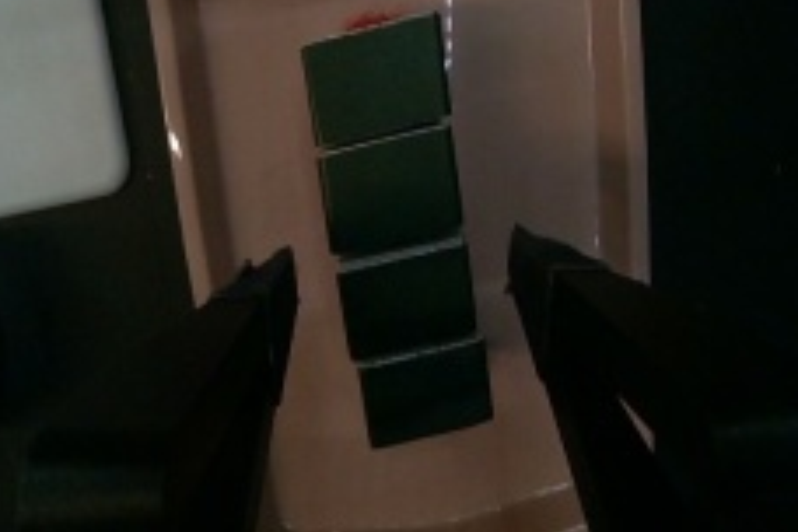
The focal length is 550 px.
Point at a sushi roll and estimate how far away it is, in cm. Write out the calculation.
Location: (393, 229)
Edge pixels: (326, 207), (456, 179)
Size in the image = √((456 − 326)² + (207 − 179)²) = 133 px
Actual size ≈ 3.5 cm
Depth = focal length × actual size / size in the image = 550 × 3.5 / 133 = 14.5 cm
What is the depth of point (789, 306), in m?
0.21
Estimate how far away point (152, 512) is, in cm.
7.0
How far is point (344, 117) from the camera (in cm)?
14.2
